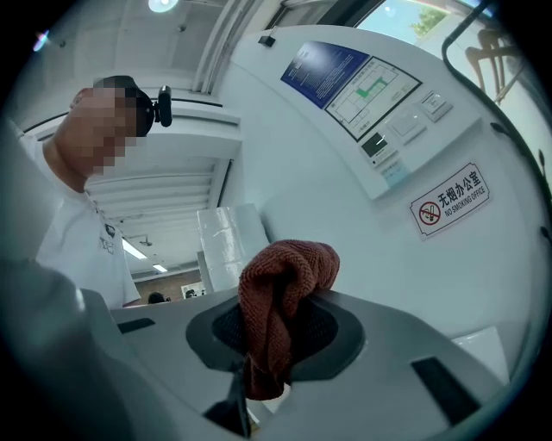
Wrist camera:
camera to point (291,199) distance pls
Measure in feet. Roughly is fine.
2 ft

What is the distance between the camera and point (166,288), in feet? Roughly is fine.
13 ft

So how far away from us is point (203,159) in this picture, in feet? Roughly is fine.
5 ft

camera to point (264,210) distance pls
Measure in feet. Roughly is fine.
3 ft

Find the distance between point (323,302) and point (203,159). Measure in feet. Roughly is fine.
6 ft

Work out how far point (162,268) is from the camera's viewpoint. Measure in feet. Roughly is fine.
12 ft

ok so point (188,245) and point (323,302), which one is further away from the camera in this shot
point (188,245)

